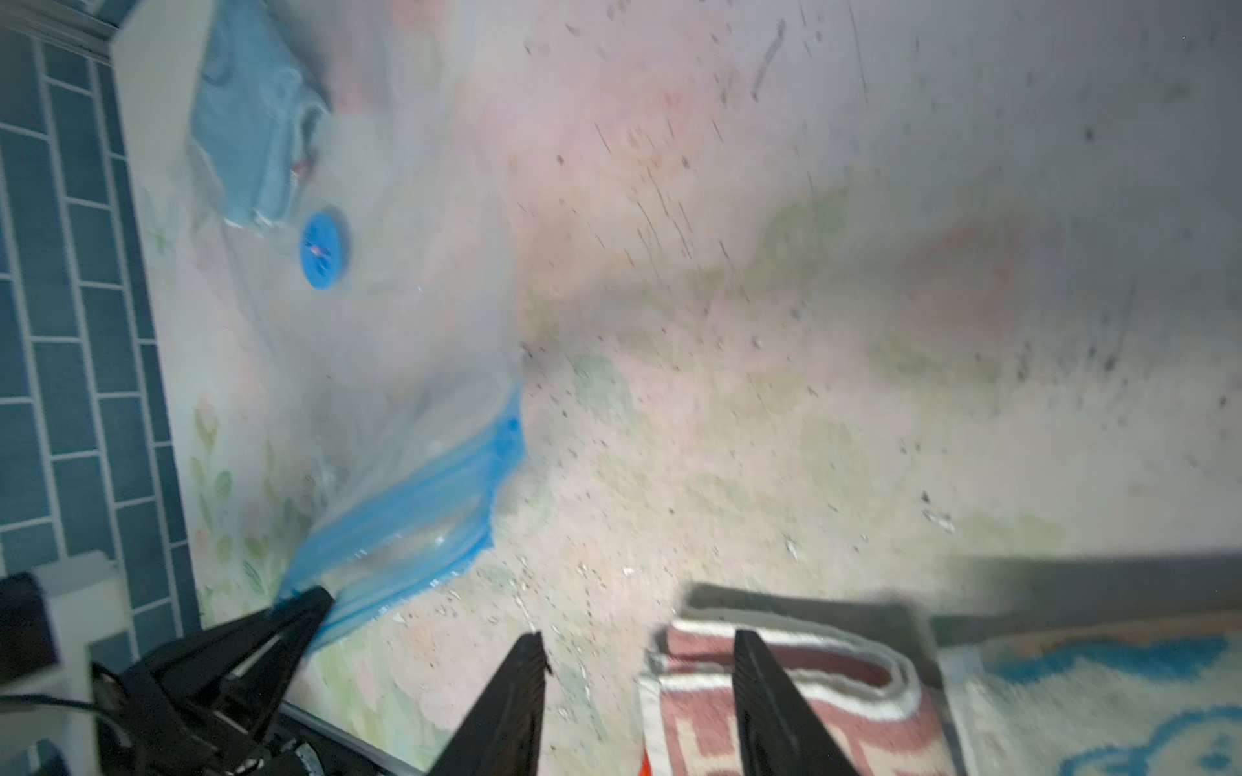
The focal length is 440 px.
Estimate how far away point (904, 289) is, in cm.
17.4
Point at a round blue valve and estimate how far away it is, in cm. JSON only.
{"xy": [321, 235], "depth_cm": 35.9}
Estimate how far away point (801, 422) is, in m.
0.197
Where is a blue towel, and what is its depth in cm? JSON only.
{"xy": [261, 111], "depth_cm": 34.5}
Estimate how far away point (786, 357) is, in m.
0.197
